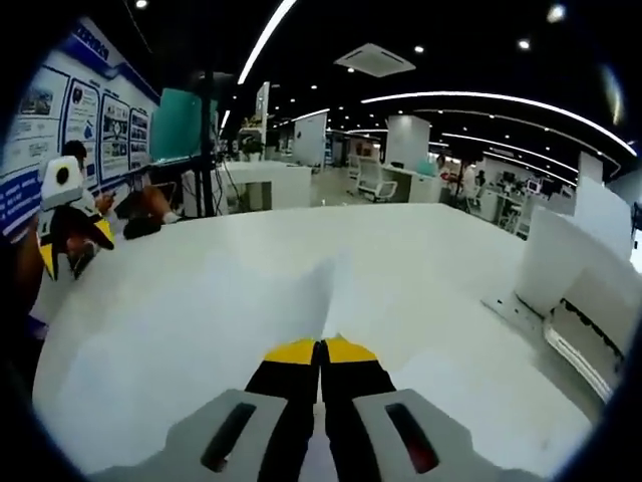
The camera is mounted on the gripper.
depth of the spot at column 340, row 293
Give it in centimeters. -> About 23.7 centimeters.
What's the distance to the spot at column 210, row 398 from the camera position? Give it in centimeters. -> About 10.6 centimeters.
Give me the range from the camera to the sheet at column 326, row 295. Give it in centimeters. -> About 23.3 centimeters.
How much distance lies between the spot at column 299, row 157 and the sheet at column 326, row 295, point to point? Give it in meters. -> About 2.727 meters.
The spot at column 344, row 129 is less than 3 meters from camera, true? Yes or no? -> No.
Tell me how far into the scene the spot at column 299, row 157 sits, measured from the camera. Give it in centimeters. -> About 265.4 centimeters.
